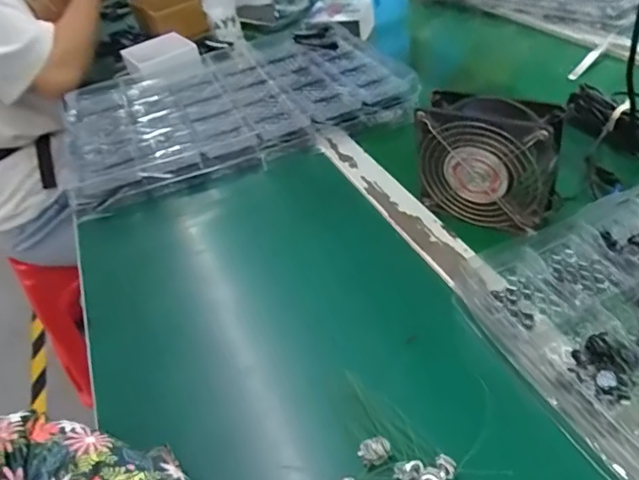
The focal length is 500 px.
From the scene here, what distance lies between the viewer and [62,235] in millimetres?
970

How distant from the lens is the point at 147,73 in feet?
2.69

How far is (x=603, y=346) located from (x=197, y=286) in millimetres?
507

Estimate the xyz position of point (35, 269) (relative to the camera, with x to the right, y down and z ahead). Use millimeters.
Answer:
(-618, 63, 1098)

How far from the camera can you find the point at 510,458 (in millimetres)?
306

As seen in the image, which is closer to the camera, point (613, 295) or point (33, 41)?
point (613, 295)

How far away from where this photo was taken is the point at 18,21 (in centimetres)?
80.0

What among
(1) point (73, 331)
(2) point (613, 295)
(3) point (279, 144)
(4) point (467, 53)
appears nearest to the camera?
(2) point (613, 295)

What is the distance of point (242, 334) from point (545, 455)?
1.636 feet

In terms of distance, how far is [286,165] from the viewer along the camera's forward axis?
61.7 centimetres

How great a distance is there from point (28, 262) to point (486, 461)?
1.04 m

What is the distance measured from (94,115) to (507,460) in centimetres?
71.5

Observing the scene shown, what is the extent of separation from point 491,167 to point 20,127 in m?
0.83

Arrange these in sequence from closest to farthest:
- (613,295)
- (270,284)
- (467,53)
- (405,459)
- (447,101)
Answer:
(405,459), (613,295), (447,101), (270,284), (467,53)

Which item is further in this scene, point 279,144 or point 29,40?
point 29,40

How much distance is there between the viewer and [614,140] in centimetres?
54.9

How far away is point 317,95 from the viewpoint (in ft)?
2.25

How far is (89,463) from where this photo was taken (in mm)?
286

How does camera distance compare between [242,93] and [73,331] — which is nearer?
[242,93]

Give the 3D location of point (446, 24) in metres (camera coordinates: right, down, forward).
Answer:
(0.264, -0.445, 1.038)

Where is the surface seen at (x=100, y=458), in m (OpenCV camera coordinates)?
(-0.126, 0.126, 0.291)

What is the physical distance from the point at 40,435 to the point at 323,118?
460 millimetres

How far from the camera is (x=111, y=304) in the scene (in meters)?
0.68
